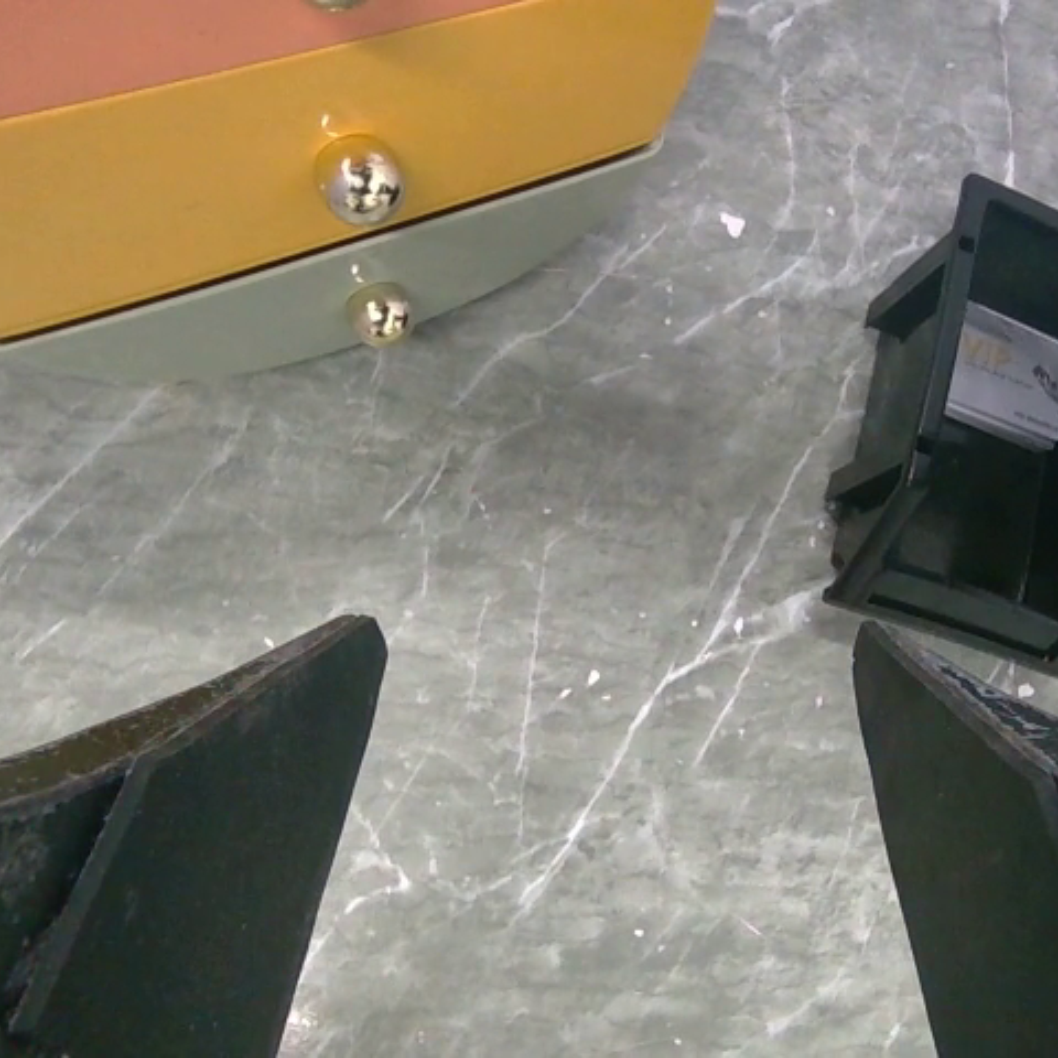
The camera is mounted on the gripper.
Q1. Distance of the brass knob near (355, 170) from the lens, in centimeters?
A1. 22.0 cm.

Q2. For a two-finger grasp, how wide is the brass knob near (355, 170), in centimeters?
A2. 2.0 cm.

